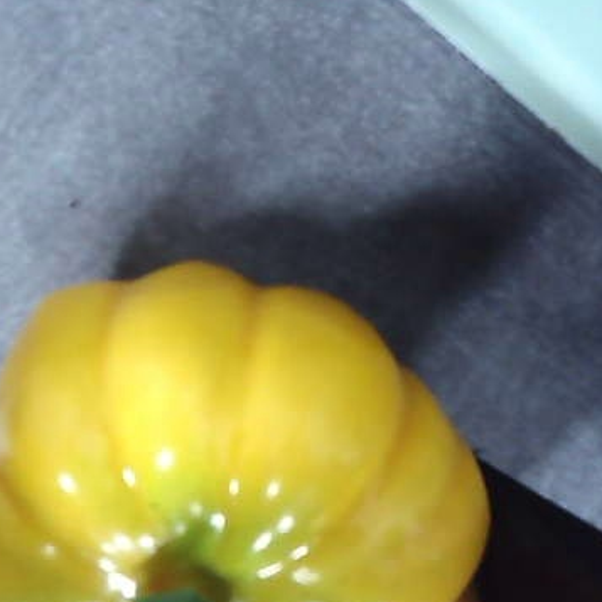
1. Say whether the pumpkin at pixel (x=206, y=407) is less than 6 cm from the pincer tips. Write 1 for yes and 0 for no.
1
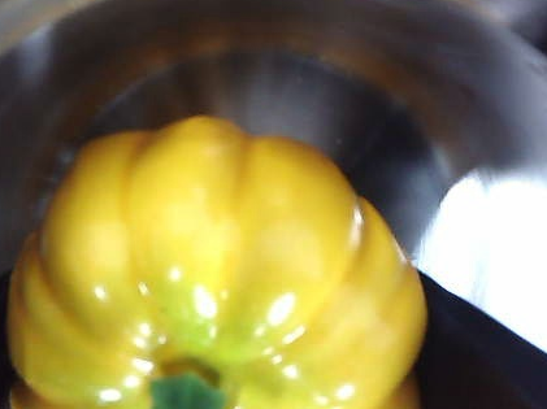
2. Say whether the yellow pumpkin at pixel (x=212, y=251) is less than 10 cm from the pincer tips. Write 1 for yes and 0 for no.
1
